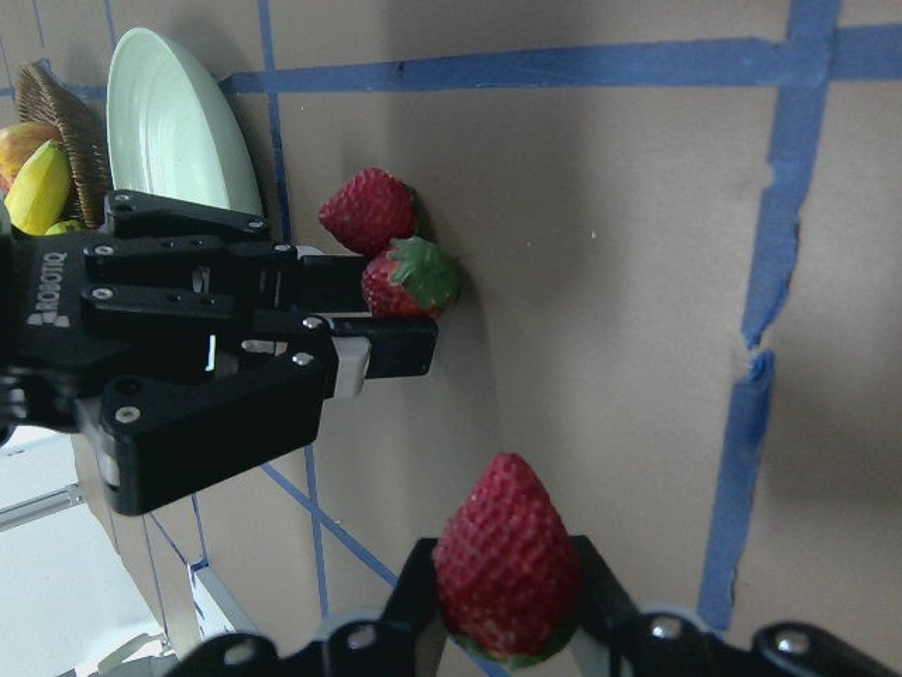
1. How far away is the plate seen at (x=174, y=134) from the hand's fingertips? Tell me briefly.
Around 34.8 cm, I'd say.
